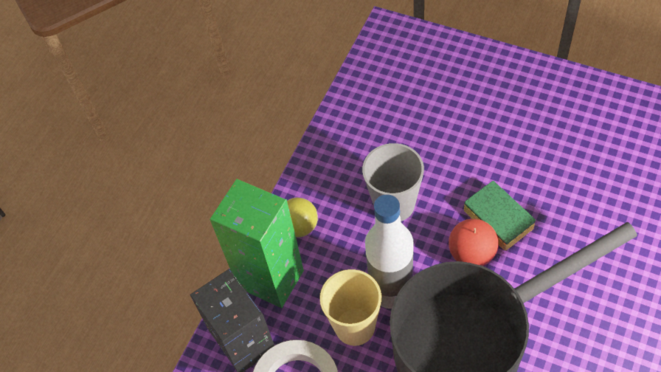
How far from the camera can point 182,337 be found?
207.7cm

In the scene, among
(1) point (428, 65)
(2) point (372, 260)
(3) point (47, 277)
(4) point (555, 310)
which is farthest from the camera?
(3) point (47, 277)

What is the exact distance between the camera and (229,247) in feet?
3.653

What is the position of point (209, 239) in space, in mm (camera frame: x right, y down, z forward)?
(-304, 135, 2209)

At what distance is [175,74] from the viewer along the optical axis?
2497 millimetres

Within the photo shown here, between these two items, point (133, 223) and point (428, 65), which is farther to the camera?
point (133, 223)

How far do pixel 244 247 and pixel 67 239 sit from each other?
128.9cm

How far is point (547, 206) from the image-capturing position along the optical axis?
49.71 inches

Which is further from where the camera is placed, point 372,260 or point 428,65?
point 428,65

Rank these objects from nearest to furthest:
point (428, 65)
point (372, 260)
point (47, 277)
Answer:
point (372, 260) < point (428, 65) < point (47, 277)

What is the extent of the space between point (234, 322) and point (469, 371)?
31.4cm

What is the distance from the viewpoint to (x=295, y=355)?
1.157 m

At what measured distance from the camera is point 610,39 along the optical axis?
2.434 m

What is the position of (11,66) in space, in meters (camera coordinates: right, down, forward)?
(-0.932, -0.350, 2.563)

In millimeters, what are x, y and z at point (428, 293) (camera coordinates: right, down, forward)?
(133, 145, 1181)

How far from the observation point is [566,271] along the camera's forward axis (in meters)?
1.094

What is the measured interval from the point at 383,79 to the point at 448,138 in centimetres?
15.4

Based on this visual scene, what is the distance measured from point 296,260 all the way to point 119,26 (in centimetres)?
163.6

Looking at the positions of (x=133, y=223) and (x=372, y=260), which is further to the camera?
(x=133, y=223)

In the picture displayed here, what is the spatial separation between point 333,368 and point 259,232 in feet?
0.724

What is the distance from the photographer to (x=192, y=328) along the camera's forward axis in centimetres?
208.8

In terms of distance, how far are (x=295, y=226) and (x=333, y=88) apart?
0.282 meters

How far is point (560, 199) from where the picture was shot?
49.86 inches
